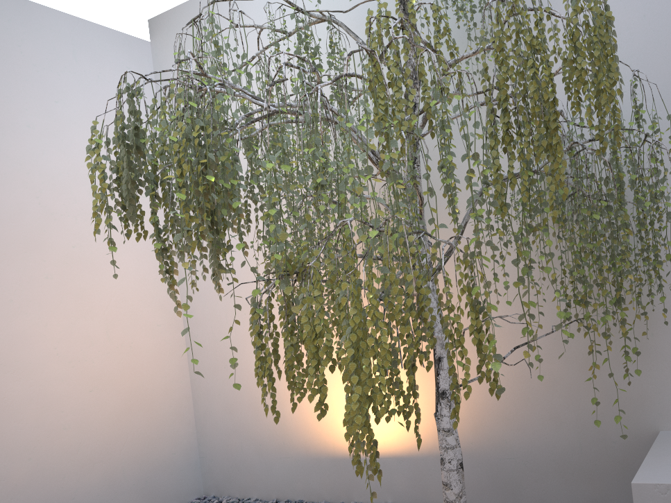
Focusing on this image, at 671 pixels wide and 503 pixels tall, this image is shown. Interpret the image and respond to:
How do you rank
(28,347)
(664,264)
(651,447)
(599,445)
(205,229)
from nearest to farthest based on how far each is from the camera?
(205,229)
(651,447)
(664,264)
(599,445)
(28,347)

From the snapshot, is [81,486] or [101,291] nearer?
[81,486]

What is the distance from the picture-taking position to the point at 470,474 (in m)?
3.06

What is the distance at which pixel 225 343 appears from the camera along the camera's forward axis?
425 centimetres

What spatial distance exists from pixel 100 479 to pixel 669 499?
10.9 ft

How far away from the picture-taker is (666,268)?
2.42m

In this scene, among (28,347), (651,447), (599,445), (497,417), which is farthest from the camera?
(28,347)

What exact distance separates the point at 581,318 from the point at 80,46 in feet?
11.7

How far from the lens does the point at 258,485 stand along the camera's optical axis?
4.07 meters

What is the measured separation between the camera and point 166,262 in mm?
2250

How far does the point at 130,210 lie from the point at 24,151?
7.19ft

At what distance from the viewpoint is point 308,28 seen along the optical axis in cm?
278

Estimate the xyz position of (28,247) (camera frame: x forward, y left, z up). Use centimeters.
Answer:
(388, 167, 1)

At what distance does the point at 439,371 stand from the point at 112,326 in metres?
2.40

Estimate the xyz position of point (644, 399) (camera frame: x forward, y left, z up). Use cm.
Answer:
(247, -144, -69)

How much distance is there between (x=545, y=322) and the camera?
2.79 metres

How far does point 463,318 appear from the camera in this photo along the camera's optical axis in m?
3.09

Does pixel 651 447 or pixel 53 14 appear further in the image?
pixel 53 14

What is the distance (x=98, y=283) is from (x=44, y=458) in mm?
1050

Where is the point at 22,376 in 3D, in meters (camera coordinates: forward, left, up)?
(3.73, 1.65, -0.70)

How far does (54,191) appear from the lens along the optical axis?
404 centimetres

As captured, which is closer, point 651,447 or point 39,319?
point 651,447

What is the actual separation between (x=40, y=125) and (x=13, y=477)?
199 centimetres
